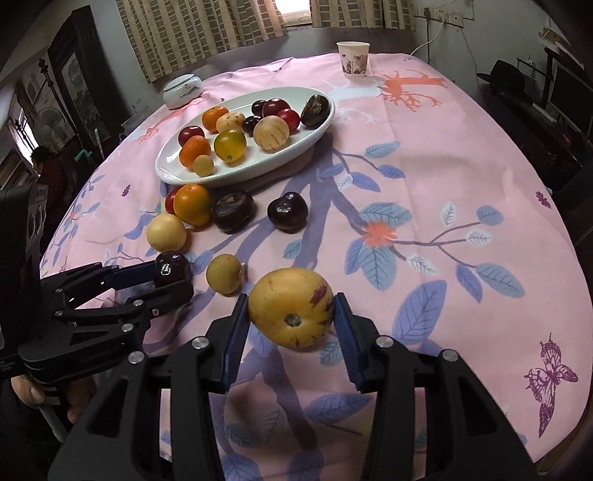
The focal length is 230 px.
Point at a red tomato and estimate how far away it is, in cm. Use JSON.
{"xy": [289, 115], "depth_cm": 25.2}
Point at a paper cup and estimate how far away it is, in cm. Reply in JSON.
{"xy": [353, 52], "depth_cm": 33.9}
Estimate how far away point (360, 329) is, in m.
0.09
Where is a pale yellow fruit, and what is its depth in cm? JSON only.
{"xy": [291, 303], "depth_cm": 10.4}
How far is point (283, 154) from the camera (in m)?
0.20
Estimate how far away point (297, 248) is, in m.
0.18
